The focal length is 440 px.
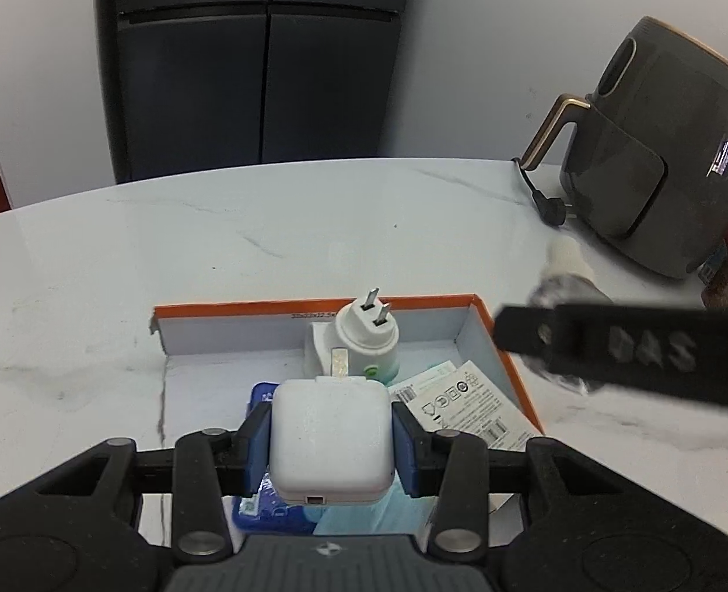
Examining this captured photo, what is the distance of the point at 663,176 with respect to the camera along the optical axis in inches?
15.41

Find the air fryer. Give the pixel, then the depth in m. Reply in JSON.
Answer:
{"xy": [672, 171], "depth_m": 0.384}

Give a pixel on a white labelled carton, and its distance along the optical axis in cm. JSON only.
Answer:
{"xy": [468, 406], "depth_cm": 23.2}

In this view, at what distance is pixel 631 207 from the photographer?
1.437ft

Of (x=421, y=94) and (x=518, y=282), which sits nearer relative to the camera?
(x=518, y=282)

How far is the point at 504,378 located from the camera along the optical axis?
280mm

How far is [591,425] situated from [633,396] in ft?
0.236

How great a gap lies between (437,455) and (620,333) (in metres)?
0.054

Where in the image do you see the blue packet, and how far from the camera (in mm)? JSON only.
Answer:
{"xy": [267, 505], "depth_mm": 197}

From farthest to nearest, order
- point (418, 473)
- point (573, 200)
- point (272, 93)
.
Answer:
1. point (272, 93)
2. point (573, 200)
3. point (418, 473)

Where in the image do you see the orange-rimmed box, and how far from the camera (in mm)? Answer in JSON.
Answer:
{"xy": [311, 309], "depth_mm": 285}

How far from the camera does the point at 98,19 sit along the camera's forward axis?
762 millimetres

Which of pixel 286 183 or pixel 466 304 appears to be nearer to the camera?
pixel 466 304

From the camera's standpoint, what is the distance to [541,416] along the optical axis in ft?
1.013

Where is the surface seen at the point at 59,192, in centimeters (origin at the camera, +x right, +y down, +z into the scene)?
(-86.5, -31.2, 101.1)

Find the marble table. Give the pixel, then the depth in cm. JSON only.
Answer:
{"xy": [42, 323], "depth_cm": 28.1}

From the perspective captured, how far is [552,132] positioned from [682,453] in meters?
0.397

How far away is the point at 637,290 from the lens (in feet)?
1.506

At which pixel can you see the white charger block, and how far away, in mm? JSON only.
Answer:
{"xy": [329, 444], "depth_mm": 129}

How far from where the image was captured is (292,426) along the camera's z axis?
0.132m

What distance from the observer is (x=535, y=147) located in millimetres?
516

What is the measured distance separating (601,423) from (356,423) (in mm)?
275

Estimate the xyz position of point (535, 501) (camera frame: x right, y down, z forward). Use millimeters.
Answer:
(35, 40, 76)
